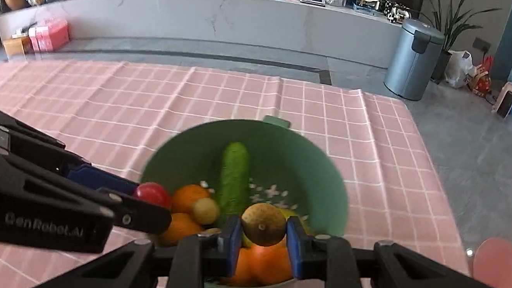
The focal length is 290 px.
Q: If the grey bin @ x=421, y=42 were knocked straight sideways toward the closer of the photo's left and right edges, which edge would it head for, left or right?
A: right
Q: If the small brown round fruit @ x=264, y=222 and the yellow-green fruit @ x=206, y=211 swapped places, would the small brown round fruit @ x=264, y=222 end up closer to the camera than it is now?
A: no
